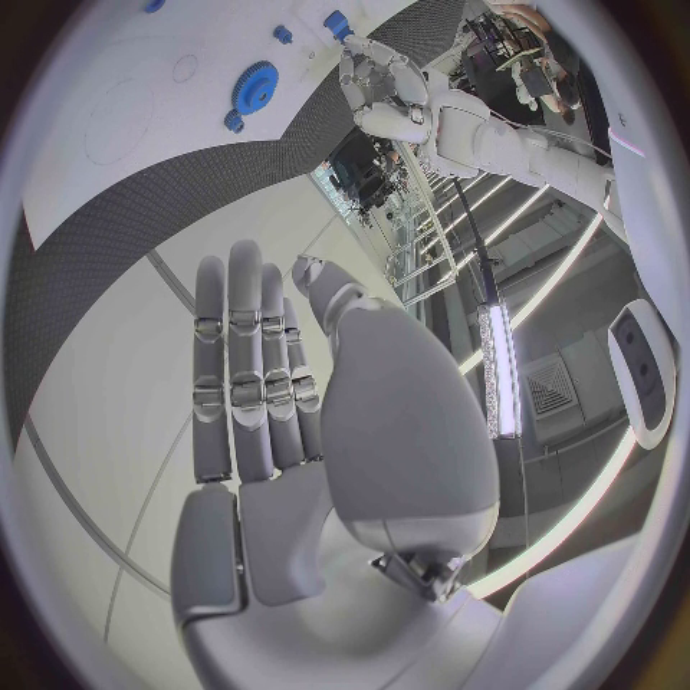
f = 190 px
1. what depth is the spot at pixel (285, 157) at
(in metres) Number only.
0.383
2. Say which is nearer to the lens: the spot at pixel (308, 160) or the spot at pixel (186, 309).
spot at pixel (308, 160)
3. From the camera, how far is the spot at pixel (275, 164)? (in metres) Number only.
0.376
4. How much is the distance from the spot at pixel (275, 164) to the spot at pixel (291, 196)? (in metres) Number only.
0.943
5. Which has the lower depth value, the spot at pixel (291, 196) or the spot at pixel (164, 377)?
spot at pixel (164, 377)
